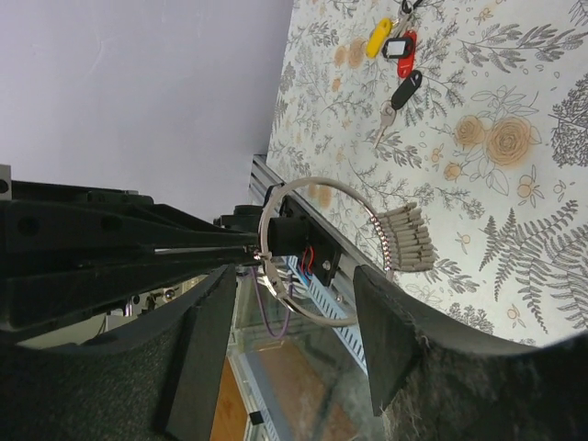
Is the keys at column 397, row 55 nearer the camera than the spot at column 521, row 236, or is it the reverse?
The spot at column 521, row 236, I think.
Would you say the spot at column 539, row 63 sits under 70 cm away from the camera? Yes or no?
yes
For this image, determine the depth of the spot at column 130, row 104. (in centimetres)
Its depth is about 67.1 cm.
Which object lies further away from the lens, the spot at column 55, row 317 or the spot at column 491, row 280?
The spot at column 491, row 280 is farther.
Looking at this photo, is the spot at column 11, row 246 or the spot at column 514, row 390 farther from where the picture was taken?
The farther one is the spot at column 11, row 246.
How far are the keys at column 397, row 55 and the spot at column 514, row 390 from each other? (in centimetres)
Best guess: 41.8 cm.
